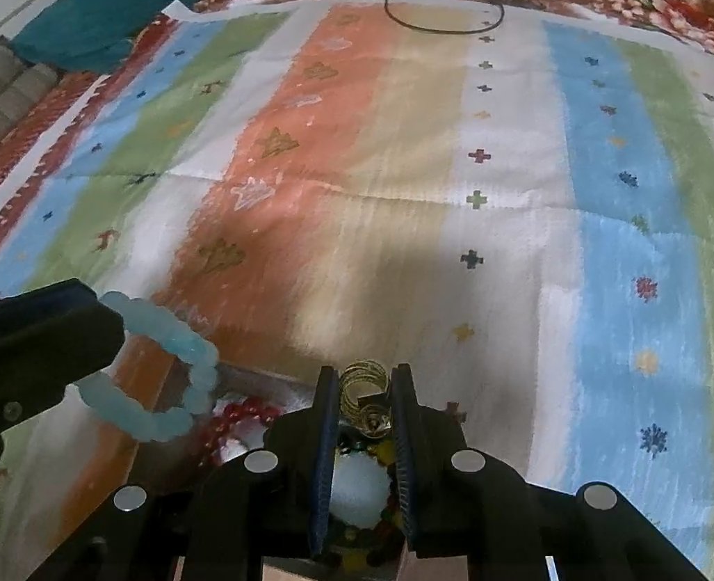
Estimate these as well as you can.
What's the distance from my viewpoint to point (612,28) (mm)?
474
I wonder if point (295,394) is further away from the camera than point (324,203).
no
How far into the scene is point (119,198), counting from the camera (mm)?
380
